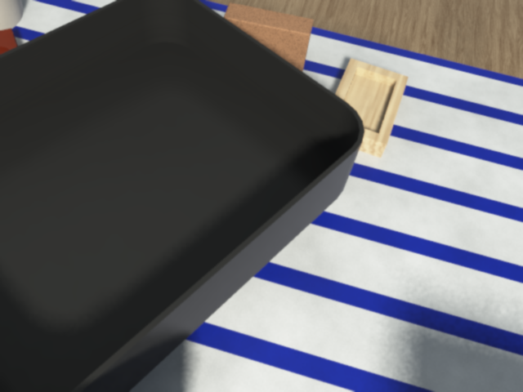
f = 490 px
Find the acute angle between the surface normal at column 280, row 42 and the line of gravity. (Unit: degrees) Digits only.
90
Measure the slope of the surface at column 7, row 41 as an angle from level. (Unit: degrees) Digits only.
0
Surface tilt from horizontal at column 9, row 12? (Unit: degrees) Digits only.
85
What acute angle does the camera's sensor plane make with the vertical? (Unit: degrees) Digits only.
55
